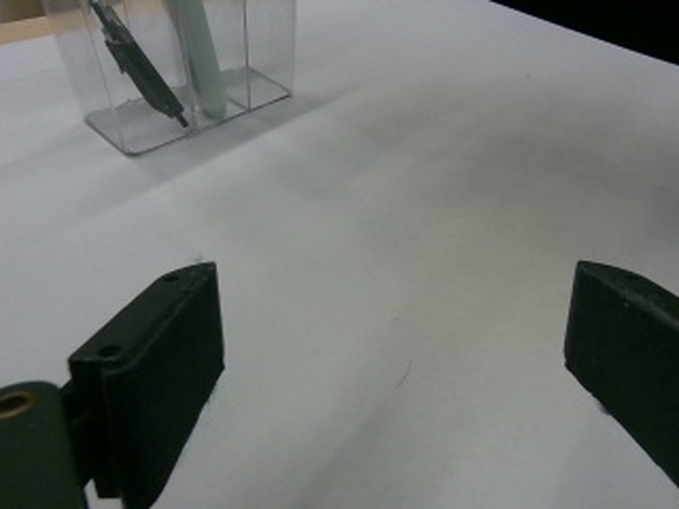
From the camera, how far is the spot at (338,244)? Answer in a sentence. It's 0.230m away.
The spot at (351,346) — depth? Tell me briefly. Approximately 0.189m.
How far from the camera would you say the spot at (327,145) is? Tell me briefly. Depth: 0.293m.
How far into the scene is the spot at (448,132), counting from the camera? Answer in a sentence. I'd say 0.318m.
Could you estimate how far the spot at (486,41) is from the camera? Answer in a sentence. The camera is 0.447m from the spot at (486,41).
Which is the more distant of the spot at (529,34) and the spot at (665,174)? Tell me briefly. The spot at (529,34).
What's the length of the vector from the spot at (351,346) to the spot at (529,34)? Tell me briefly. 0.435m or so.
